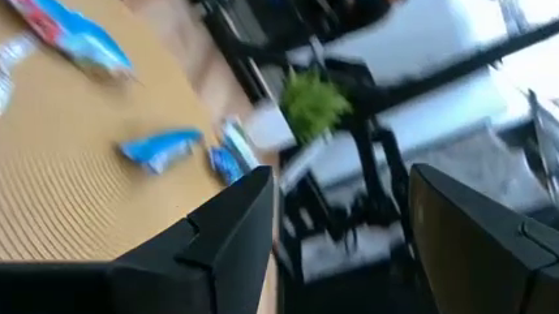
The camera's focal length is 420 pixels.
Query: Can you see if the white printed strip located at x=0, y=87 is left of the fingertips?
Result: yep
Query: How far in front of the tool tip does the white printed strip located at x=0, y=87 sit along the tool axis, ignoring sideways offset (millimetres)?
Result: That'd be 147 mm.
